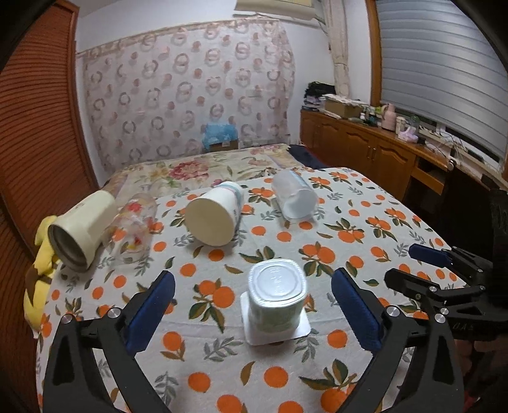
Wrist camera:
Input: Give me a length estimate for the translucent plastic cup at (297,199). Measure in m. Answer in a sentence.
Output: The estimated length of the translucent plastic cup at (297,199) is 0.084m.
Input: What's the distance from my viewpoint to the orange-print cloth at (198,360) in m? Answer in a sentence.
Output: The orange-print cloth at (198,360) is at a depth of 0.137m.
